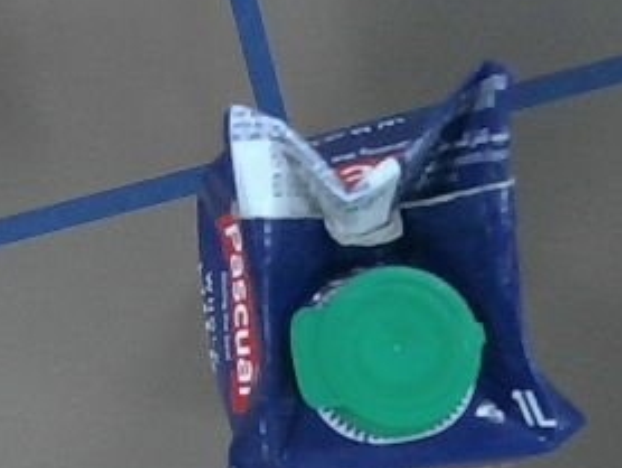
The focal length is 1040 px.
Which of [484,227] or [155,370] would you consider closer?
[484,227]

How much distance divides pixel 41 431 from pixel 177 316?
6.7cm

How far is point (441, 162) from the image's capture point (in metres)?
0.202

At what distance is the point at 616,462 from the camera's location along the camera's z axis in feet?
1.256

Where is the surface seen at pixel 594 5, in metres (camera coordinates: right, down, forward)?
(0.105, -0.084, 0.406)

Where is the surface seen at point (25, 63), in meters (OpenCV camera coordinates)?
(-0.109, -0.065, 0.397)

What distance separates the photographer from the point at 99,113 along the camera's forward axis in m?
0.395

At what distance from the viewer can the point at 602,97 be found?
15.80 inches

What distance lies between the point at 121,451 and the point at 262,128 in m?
0.222

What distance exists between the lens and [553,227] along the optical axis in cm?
39.4

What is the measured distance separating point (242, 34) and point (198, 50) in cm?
1.8

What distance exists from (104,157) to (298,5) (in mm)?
93

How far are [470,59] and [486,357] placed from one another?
22.2 cm

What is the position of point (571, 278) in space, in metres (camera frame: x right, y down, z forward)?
(0.096, 0.017, 0.392)

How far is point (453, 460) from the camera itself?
0.202m

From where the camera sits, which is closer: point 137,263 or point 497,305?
point 497,305

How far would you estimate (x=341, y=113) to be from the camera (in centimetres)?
39.8

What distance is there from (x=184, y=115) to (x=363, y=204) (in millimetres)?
215

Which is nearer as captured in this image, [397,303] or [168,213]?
[397,303]

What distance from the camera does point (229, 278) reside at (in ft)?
0.727

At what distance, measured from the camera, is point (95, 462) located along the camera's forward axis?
377 mm
